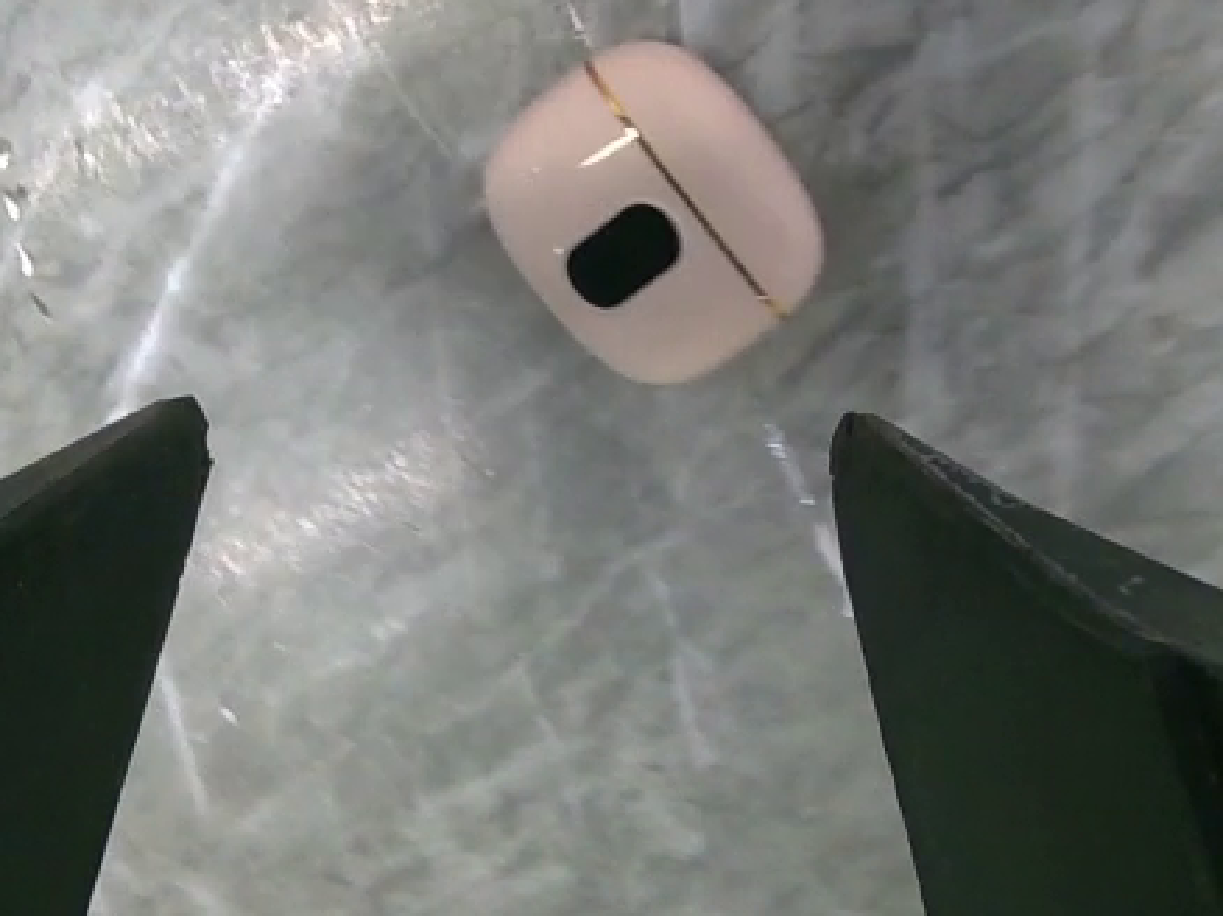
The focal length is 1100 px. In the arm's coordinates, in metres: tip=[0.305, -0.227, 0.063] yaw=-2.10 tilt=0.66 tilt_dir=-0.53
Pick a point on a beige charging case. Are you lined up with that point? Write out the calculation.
Beige charging case: at (654, 213)
Where the gripper would land if lowered straight down: (530, 337)
Error right in the image ~ 0.021 m
Error up in the image ~ 0.026 m
Image right, in the arm's axes = (cos(yaw), sin(yaw)) = (cos(-2.10), sin(-2.10)) = (-0.505, -0.863)
Image up, in the arm's axes = (-sin(yaw), cos(yaw)) = (0.863, -0.505)
Move = error right * image right + error up * image up = 0.021 * (-0.505, -0.863) + 0.026 * (0.863, -0.505) = (0.012, -0.031) m
Target = tip + move = (0.305, -0.227) + (0.012, -0.031) = (0.317, -0.258) m
Length of the move = sqrt(0.012**2 + (-0.031)**2) = 0.033 m
Lined up (within 0.02 m)? 0.033 >= 0.02, so no
